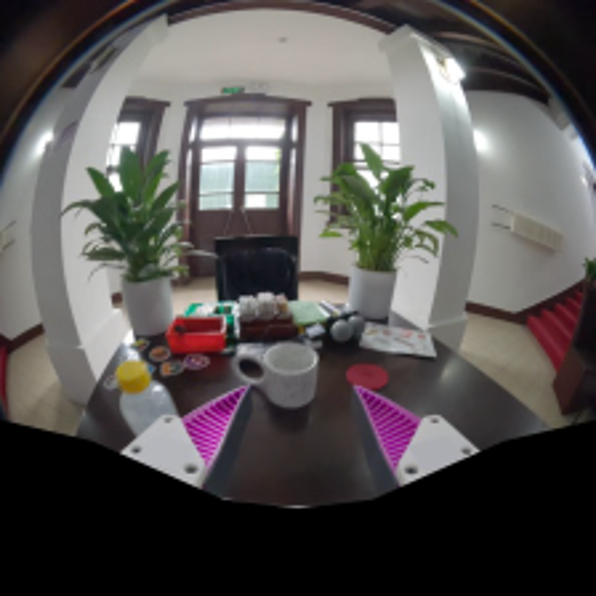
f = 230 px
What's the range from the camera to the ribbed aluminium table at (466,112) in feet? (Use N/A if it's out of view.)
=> N/A
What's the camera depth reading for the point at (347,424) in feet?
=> 1.1
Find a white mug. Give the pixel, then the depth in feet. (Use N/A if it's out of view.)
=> (283,376), 1.2 feet
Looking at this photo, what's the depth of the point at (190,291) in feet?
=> 9.9
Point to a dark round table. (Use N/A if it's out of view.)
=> (294,453)
